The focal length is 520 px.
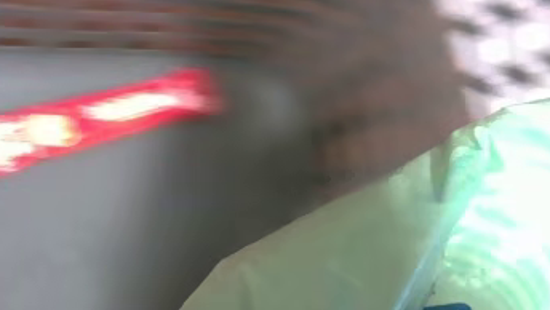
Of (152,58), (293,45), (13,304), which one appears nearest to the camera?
(13,304)

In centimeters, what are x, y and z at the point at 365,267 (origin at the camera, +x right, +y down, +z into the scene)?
(1.3, 1.6, 7.2)

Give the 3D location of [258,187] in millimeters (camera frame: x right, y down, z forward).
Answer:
(-11, 24, 381)

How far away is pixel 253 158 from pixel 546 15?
0.210 meters

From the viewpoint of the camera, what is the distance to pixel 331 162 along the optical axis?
39.6 cm

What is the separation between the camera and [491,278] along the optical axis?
0.088 m

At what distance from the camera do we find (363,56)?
1.173 feet

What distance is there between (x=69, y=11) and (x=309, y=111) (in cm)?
18.3

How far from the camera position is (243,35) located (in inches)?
14.23

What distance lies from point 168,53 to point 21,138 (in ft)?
0.352

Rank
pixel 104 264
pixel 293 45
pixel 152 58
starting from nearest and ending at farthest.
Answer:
pixel 104 264
pixel 152 58
pixel 293 45

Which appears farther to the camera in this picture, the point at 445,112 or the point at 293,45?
the point at 293,45

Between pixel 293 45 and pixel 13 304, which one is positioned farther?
pixel 293 45

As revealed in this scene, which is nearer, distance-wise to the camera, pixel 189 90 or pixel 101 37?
pixel 101 37

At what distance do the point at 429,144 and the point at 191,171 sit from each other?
6.25 inches

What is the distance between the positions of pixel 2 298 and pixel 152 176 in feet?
0.359

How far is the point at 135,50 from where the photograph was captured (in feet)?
1.133

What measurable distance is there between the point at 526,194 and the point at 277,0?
26.2 centimetres

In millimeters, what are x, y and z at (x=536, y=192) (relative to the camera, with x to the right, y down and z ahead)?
(47, 7, 89)

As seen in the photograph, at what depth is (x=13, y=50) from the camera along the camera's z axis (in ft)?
1.016

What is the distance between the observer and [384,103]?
0.354 m

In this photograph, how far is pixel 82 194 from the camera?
1.041ft

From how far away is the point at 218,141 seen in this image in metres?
0.371
